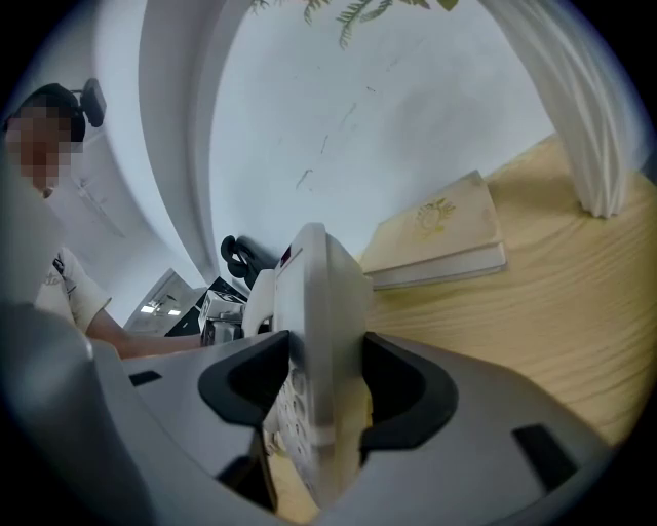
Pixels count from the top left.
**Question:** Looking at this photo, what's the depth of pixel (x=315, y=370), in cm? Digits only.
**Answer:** 7.0

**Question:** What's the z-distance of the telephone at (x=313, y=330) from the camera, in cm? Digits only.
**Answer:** 7.8

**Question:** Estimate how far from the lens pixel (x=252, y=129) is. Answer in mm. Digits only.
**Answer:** 297

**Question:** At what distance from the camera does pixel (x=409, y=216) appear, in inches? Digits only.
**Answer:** 9.8

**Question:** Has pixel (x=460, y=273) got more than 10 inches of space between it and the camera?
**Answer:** no

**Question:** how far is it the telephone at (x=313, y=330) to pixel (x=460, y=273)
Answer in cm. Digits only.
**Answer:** 17.7

